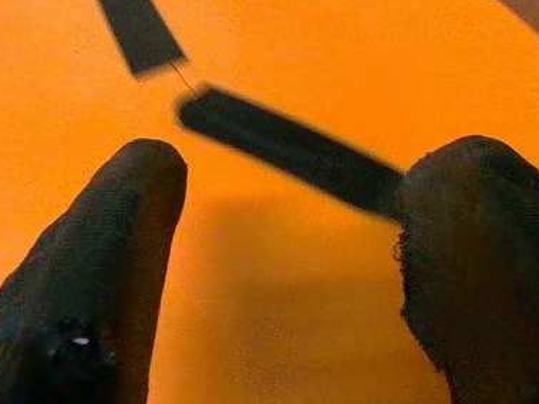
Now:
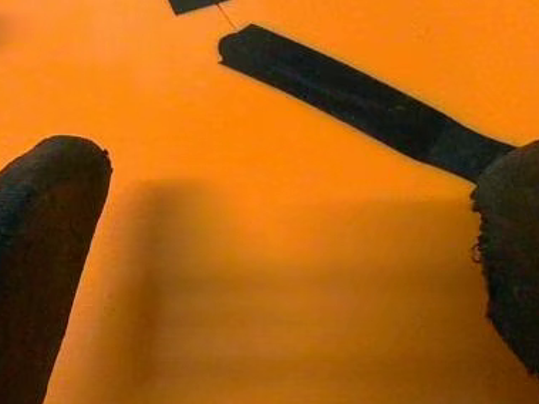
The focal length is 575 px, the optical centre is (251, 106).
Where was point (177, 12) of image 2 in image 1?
[137, 78]
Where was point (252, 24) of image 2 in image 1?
[207, 84]
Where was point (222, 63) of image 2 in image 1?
[181, 127]
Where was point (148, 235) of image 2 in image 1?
hidden
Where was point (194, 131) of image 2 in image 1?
hidden
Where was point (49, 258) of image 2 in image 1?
on the gripper
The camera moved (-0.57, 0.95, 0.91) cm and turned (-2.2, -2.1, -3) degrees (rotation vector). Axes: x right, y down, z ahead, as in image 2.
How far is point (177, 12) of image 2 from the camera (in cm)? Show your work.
In image 1: (137, 78)
Lens distortion: small
Corrected for the turn = (137, 78) rotated by (2.2, 2.1, 3) degrees = (161, 51)
Disparity in y = 51 − 12 = 39 px
Pixels from centre = 51 − 106 = -55 px
Depth = (focal length × move down − pixels from centre × move ahead) / disparity = (575 × 0.95 − (-55) × 0.91) / 39 = (546.25 − (-50.05)) / 39 = 596.3 / 39 = 15.3 cm
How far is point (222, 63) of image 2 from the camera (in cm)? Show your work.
In image 1: (181, 127)
Lens distortion: small
Corrected for the turn = (181, 127) rotated by (2.2, 2.1, 3) degrees = (202, 102)
Disparity in y = 102 − 63 = 39 px
Pixels from centre = 102 − 106 = -4 px
Depth = (focal length × move down − pixels from centre × move ahead) / disparity = (575 × 0.95 − (-4) × 0.91) / 39 = (546.25 − (-3.64)) / 39 = 549.89 / 39 = 14.1 cm
